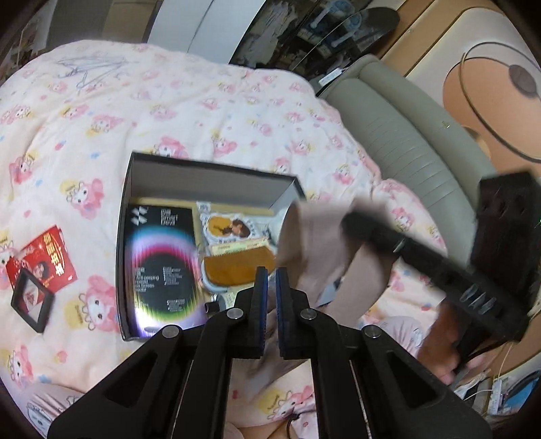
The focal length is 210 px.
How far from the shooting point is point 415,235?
486mm

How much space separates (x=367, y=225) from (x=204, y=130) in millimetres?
485

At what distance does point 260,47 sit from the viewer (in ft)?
4.317

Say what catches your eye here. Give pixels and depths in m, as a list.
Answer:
- bed (169, 111): 0.456 m
- box (210, 172): 0.310 m

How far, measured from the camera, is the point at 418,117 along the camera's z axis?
74.5 centimetres

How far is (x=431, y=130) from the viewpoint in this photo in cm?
70.0

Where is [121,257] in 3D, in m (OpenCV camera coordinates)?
(-0.169, 0.042, 0.194)

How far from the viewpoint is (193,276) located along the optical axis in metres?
0.255

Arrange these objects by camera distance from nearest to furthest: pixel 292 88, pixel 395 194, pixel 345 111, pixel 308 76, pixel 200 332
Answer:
pixel 200 332 < pixel 395 194 < pixel 292 88 < pixel 345 111 < pixel 308 76

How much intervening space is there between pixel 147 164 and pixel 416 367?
1.082 feet

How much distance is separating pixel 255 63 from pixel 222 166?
1.734 m

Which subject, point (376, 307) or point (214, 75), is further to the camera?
point (214, 75)

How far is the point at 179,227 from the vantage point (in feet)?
0.913

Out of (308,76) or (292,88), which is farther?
(308,76)

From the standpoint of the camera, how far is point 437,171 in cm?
65.7

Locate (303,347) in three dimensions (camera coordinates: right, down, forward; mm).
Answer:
(12, 45, 63)

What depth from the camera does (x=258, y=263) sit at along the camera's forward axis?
301 millimetres

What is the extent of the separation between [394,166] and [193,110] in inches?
32.87
